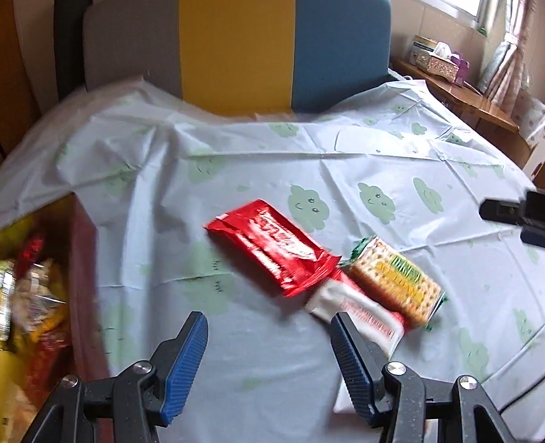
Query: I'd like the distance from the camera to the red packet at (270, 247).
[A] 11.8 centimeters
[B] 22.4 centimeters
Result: [B] 22.4 centimeters
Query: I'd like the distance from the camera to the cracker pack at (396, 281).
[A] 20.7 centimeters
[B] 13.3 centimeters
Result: [A] 20.7 centimeters
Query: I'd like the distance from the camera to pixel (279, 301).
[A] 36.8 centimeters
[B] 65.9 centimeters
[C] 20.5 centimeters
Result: [C] 20.5 centimeters
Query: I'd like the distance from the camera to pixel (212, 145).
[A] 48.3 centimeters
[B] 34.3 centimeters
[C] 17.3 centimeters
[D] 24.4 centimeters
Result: [B] 34.3 centimeters
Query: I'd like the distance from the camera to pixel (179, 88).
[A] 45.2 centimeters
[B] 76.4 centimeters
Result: [B] 76.4 centimeters
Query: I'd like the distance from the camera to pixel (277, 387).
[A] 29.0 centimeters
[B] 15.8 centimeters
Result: [B] 15.8 centimeters
